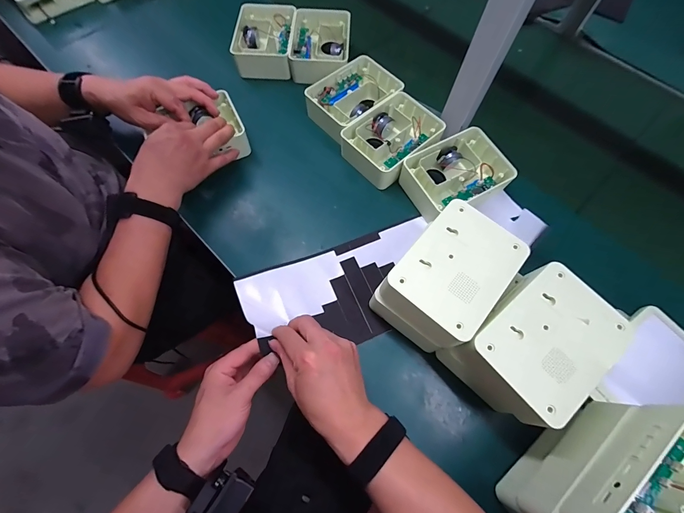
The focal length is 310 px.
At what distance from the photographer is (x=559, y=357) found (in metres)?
0.294

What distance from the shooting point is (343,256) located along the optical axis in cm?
45.2

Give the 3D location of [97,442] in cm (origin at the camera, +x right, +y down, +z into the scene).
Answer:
(-87.2, 66.4, 110.4)

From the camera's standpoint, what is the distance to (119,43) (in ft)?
2.156

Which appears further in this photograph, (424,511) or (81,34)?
(81,34)

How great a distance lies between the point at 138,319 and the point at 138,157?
20.6cm

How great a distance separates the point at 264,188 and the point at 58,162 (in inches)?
10.47

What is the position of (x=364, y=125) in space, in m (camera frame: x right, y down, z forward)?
(0.036, -0.211, 0.497)

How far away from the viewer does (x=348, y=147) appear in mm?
489

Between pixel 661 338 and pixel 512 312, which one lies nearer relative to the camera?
pixel 512 312

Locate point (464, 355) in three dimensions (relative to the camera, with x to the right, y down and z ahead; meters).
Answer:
(0.131, 0.105, 0.331)

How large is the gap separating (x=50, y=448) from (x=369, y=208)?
1.346 metres

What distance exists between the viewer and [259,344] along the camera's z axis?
1.215 feet

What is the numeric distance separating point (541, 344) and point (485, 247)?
109 mm

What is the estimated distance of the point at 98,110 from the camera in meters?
0.484

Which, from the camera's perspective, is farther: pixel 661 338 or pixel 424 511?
pixel 661 338

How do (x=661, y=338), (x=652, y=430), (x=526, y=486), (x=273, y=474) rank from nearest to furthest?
(x=652, y=430) < (x=526, y=486) < (x=661, y=338) < (x=273, y=474)

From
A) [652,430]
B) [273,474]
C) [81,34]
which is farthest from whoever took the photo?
[81,34]

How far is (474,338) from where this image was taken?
0.302 metres

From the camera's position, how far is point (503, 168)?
0.469m

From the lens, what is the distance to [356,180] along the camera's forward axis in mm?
513

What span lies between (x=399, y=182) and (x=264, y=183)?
0.220m

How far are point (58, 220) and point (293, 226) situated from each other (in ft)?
0.905
